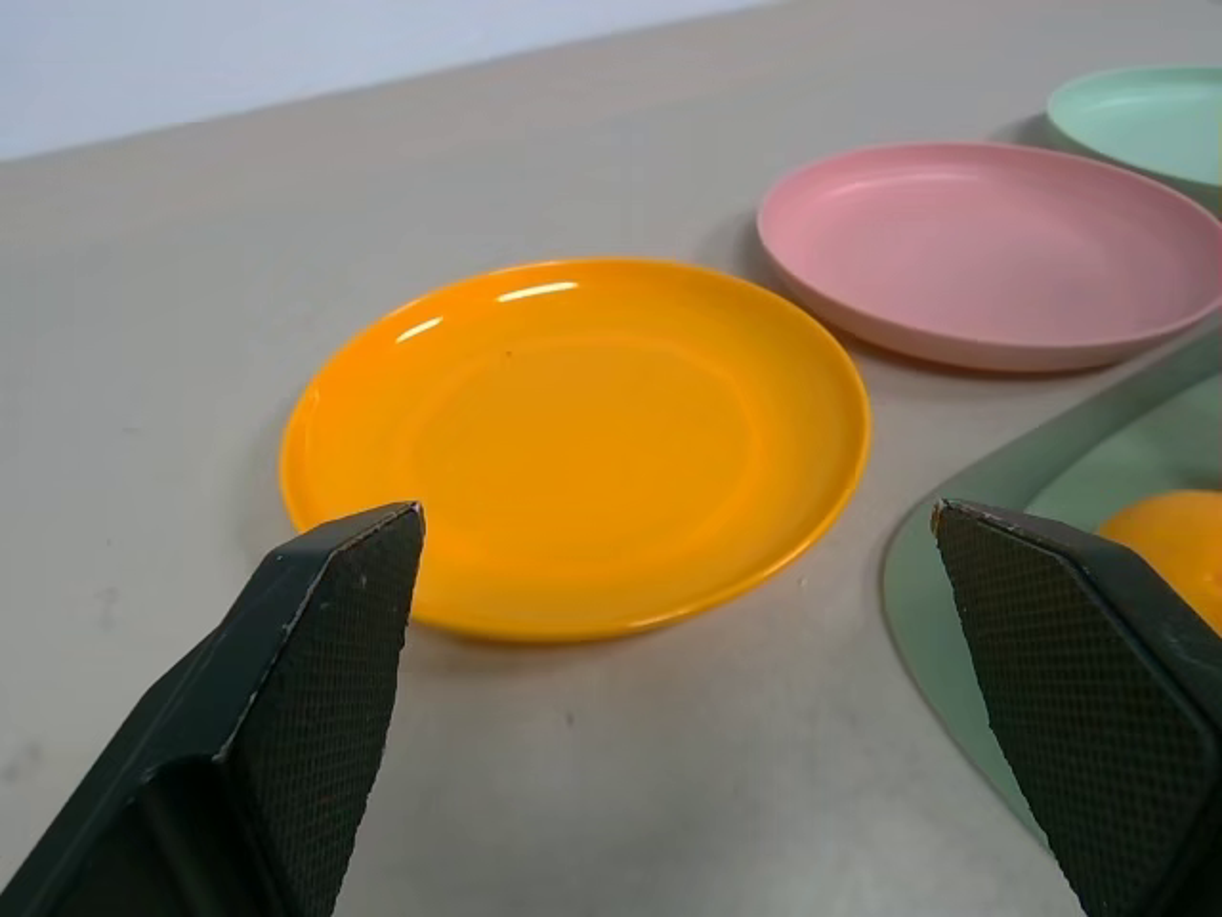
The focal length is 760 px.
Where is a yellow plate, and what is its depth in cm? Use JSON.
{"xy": [621, 438], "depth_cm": 26.6}
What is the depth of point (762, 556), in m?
0.219
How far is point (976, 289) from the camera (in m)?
0.319
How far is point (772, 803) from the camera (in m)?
0.171
